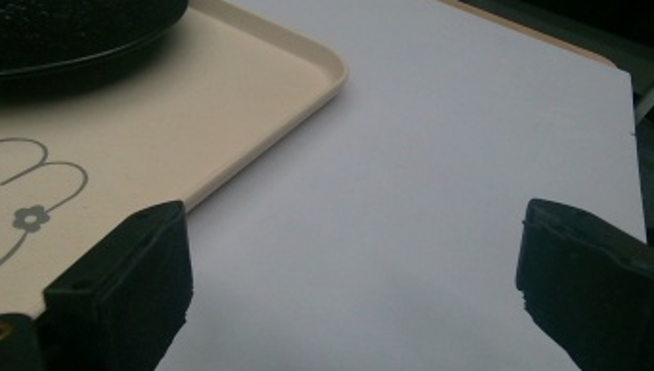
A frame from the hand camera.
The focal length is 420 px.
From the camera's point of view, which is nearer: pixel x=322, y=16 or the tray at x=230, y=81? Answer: The tray at x=230, y=81 is closer to the camera.
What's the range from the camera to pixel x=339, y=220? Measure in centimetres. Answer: Somewhere near 19.0 centimetres.
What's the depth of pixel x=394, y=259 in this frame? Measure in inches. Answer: Around 7.1 inches.
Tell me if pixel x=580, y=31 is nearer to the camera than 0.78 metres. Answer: no
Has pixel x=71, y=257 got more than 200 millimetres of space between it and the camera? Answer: no
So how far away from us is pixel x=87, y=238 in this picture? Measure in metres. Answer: Somewhere near 0.152 metres.
